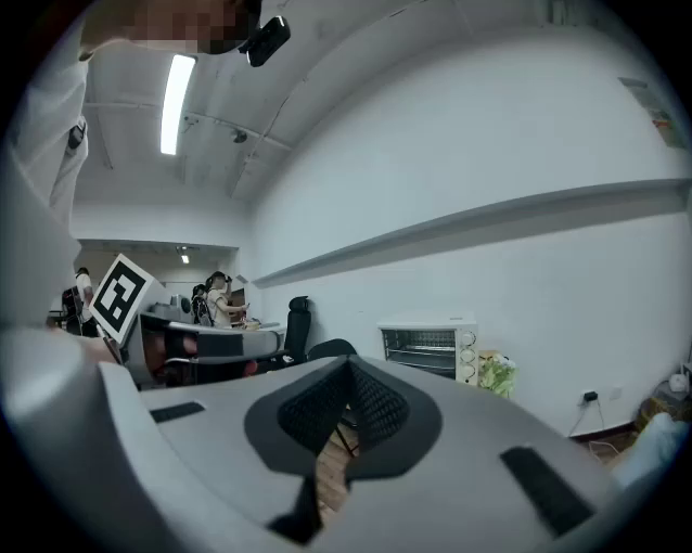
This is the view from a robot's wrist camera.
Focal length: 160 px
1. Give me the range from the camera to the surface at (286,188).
1977 mm.
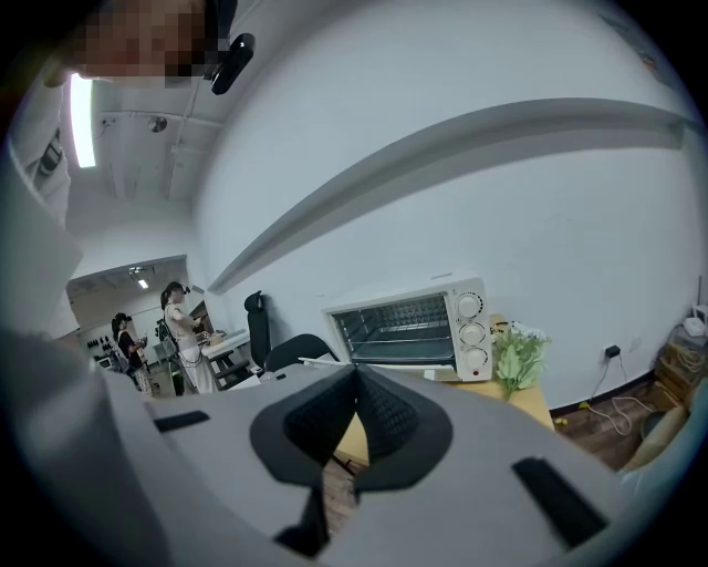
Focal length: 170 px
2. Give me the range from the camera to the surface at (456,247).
627 mm.
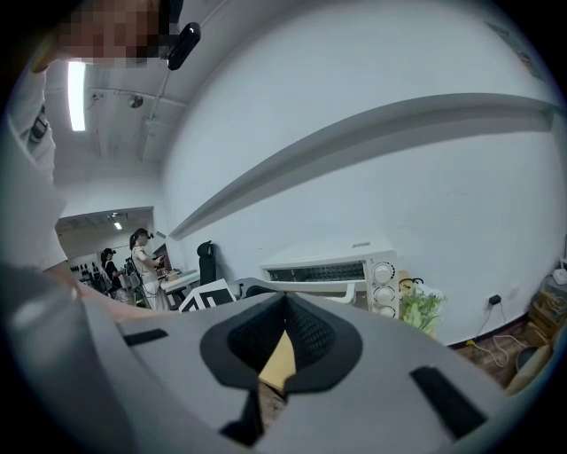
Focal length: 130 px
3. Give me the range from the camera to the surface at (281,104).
605 mm.
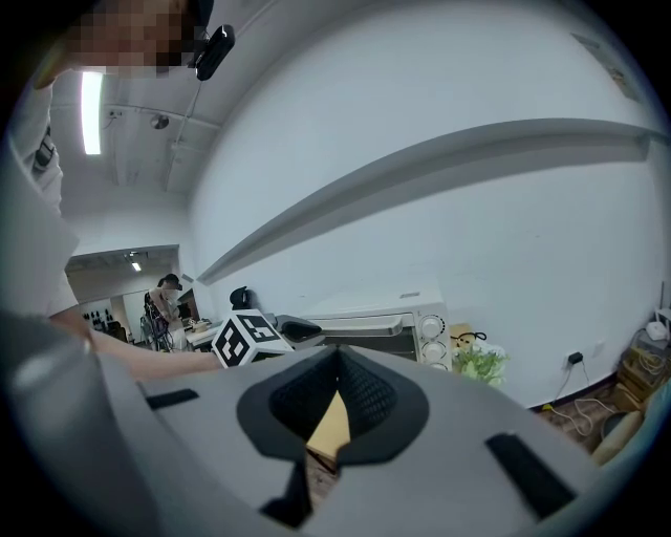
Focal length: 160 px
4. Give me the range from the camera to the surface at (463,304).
583 mm.
